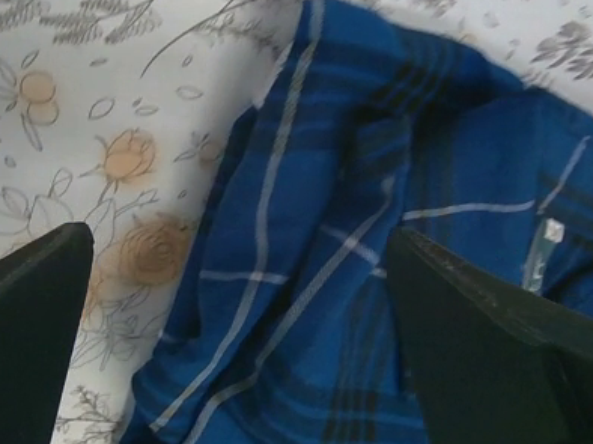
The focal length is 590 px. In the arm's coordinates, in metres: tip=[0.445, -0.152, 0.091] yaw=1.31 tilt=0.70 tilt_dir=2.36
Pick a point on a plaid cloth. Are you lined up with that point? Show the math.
Plaid cloth: pixel (273, 413)
Going straight down, the gripper lands at: (162, 167)
Error right in the picture ~ 0.022 m
Error up in the picture ~ -0.073 m
Picture right, in the arm's axes = (cos(yaw), sin(yaw)) = (cos(1.31), sin(1.31)) = (0.258, 0.966)
Picture up, in the arm's axes = (-sin(yaw), cos(yaw)) = (-0.966, 0.258)
Move = error right * picture right + error up * picture up = 0.022 * (0.258, 0.966) + (-0.073) * (-0.966, 0.258) = (0.076, 0.002) m
Goal = tip + move = (0.445, -0.152) + (0.076, 0.002) = (0.521, -0.150) m
Distance to move = sqrt(0.076**2 + 0.002**2) = 0.076 m
Lined up (within 0.02 m)? 0.076 >= 0.02, so no
